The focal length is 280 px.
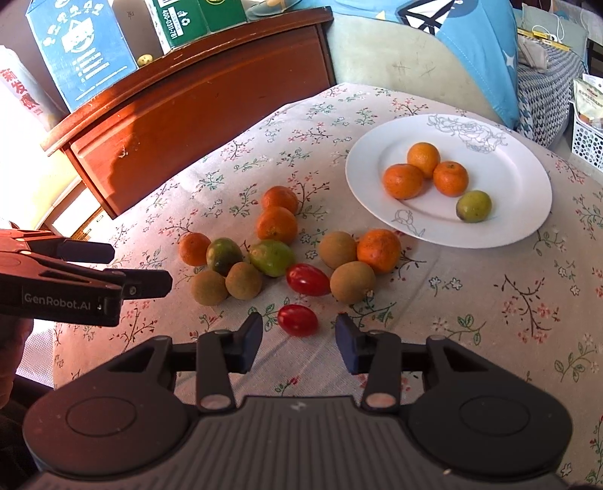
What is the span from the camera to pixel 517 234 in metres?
0.157

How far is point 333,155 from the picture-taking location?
297mm

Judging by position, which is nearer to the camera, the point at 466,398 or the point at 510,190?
the point at 466,398

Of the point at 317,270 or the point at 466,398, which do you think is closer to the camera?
the point at 466,398

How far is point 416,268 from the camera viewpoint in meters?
0.183

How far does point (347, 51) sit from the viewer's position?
387 mm

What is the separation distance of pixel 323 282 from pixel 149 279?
11.4 centimetres

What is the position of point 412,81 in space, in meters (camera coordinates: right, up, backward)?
(0.170, 0.253, -0.333)

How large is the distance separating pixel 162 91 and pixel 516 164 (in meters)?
0.434

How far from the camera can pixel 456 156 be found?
0.240 m

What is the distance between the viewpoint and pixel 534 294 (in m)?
0.141

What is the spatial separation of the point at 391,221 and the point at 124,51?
0.466 meters

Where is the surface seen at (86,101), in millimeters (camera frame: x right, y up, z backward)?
(-336, 242, -302)

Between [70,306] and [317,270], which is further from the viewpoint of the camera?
[317,270]

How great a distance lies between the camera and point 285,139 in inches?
13.95

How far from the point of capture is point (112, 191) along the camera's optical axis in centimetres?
34.0

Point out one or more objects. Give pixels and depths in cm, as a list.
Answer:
- blue cushion [471,45]: 21.4 cm
- white plate [361,181]: 23.8 cm

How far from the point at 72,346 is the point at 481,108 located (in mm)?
552
